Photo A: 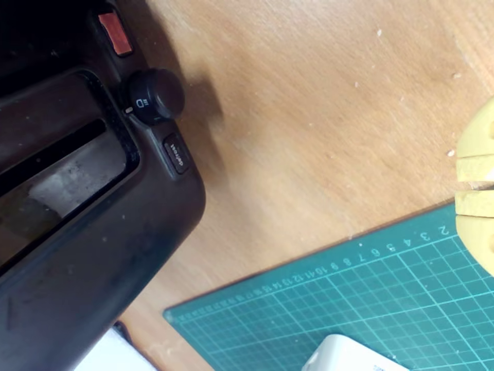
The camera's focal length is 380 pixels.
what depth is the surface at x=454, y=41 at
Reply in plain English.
The surface at x=454, y=41 appears at a camera distance of 23.8 cm.
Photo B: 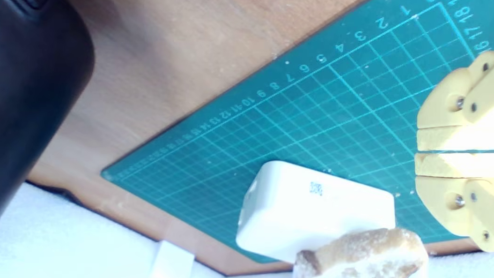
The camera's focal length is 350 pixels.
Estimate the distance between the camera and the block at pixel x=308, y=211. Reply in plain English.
The distance between the camera and the block at pixel x=308, y=211 comes out to 34.1 cm.
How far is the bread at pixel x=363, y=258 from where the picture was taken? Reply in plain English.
The estimated depth of the bread at pixel x=363, y=258 from the camera is 30.8 cm.
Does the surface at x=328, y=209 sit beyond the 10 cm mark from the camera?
Yes.
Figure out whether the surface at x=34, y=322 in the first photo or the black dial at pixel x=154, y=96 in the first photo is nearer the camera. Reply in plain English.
Measured from the camera, the closer of the black dial at pixel x=154, y=96 in the first photo and the surface at x=34, y=322 in the first photo is the surface at x=34, y=322 in the first photo.
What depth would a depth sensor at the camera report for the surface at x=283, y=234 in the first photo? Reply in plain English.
From the lens, the surface at x=283, y=234 in the first photo is about 37.6 cm away.
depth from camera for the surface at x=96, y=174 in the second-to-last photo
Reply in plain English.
The z-distance from the camera to the surface at x=96, y=174 in the second-to-last photo is 24.8 cm.
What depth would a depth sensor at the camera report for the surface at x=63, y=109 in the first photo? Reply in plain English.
From where the picture was taken, the surface at x=63, y=109 in the first photo is about 23.5 cm away.
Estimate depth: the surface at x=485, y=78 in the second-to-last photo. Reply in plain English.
The surface at x=485, y=78 in the second-to-last photo lies at roughly 24.1 cm from the camera.
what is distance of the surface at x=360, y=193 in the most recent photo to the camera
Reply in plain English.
The depth of the surface at x=360, y=193 in the most recent photo is 36.7 cm.
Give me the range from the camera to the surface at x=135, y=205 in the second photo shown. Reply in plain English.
The estimated depth of the surface at x=135, y=205 in the second photo shown from the camera is 54.3 cm.
